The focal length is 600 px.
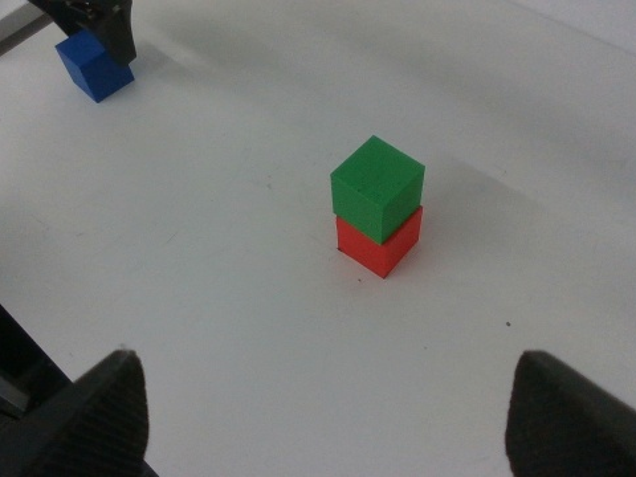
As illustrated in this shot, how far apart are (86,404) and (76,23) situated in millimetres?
611

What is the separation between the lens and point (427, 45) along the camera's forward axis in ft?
2.17

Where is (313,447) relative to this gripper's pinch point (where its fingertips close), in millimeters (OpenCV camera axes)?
(-4, 116, 309)

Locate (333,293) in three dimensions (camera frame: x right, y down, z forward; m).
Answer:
(0.013, 0.045, 0.495)

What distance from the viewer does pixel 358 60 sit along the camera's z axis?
652mm

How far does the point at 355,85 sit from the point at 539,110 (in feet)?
0.60

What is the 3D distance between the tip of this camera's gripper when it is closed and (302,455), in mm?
329

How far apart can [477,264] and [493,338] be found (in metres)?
0.07

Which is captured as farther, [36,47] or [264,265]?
[36,47]

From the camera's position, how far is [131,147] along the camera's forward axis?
595mm

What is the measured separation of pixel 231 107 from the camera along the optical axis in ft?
2.03

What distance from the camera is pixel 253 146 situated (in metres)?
0.59

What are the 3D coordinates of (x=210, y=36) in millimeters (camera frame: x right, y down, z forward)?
(-124, -232, 684)

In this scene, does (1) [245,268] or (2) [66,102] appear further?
(2) [66,102]

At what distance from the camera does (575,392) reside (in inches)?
3.85

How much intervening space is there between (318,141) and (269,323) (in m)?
0.20

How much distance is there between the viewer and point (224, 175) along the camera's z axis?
569 millimetres

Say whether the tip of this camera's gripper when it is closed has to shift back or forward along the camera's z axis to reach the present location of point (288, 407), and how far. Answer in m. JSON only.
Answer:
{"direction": "forward", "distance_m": 0.325}

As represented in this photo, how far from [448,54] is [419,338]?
0.33 metres

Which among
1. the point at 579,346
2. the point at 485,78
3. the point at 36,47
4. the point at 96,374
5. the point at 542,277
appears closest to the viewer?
the point at 96,374

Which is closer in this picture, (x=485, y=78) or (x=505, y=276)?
(x=505, y=276)

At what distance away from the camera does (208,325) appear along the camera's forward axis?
484 millimetres

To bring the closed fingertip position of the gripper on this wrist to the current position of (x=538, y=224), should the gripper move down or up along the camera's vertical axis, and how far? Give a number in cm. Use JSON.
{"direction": "up", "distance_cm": 4.5}

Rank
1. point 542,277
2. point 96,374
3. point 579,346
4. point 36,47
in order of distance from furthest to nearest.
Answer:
point 36,47 > point 542,277 > point 579,346 > point 96,374

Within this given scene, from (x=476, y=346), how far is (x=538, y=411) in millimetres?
372

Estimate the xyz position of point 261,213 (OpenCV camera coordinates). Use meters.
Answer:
(-0.051, -0.022, 0.542)

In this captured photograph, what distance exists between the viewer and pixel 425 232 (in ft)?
1.72
